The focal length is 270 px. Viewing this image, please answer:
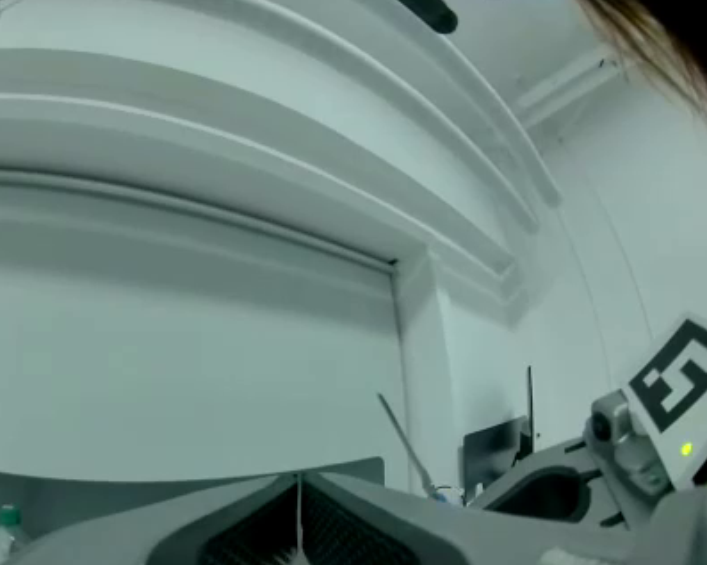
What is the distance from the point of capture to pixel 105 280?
0.553 m

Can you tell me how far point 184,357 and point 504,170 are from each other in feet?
7.870

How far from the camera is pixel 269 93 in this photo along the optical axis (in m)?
0.823

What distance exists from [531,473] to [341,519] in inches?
6.07

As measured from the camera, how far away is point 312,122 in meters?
0.909

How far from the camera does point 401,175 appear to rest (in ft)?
3.887

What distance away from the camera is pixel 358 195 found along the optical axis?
106.2 centimetres

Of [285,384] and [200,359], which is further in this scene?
[285,384]

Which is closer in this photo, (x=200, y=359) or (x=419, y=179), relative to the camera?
(x=200, y=359)

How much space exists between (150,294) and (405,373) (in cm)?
100.8

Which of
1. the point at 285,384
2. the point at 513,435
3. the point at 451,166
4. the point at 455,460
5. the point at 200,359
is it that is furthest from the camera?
the point at 451,166

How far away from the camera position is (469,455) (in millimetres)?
817

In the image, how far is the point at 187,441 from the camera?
1.713 feet

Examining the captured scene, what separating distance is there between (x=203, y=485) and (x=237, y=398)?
362 mm

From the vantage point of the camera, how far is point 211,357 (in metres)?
0.660

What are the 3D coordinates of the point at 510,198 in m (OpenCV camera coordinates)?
(0.824, -0.461, 1.379)

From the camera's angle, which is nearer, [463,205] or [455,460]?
[455,460]

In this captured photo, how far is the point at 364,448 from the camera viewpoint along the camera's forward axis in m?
0.855

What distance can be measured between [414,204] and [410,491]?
1292 millimetres

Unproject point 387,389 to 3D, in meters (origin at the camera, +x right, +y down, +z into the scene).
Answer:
(0.147, 0.427, 1.037)

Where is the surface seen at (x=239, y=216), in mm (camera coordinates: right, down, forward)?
(-385, -241, 889)

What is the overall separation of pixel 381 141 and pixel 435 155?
1.851ft

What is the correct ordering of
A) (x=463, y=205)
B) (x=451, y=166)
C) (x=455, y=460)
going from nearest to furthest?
(x=455, y=460) → (x=463, y=205) → (x=451, y=166)
